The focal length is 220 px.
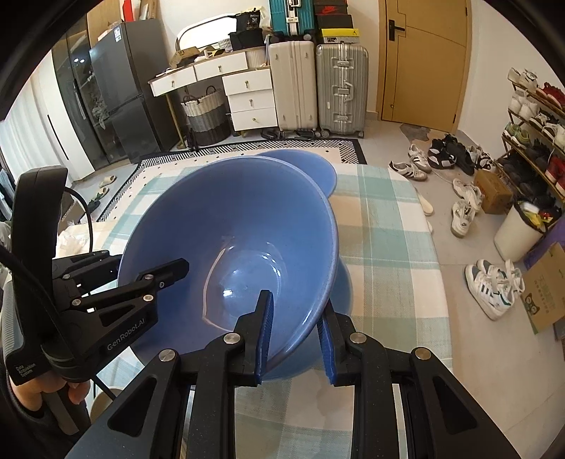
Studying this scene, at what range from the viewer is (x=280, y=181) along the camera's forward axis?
169mm

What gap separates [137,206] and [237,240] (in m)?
0.498

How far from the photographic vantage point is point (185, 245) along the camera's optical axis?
0.627 ft

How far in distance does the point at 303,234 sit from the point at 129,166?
2970 mm

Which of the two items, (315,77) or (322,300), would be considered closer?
(322,300)

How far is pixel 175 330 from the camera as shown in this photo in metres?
0.156

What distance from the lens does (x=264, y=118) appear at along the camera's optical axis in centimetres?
170.2

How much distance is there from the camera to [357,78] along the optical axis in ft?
4.146

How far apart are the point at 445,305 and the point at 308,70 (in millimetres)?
1762

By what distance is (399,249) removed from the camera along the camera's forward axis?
360 mm

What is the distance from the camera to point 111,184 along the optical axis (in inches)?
72.50

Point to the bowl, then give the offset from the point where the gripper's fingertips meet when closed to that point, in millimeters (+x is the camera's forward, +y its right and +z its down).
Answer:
(233,247), offset (82, -59, -34)

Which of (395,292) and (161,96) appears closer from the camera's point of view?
(395,292)

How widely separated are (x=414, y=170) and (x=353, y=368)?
1.553m

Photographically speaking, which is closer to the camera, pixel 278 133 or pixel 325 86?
pixel 325 86

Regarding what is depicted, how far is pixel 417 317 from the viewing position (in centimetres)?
28.1

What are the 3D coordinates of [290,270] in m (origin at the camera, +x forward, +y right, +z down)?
(0.182, 0.000, 0.021)

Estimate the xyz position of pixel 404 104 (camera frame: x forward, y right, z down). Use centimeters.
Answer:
(188.3, 133.8, -165.2)
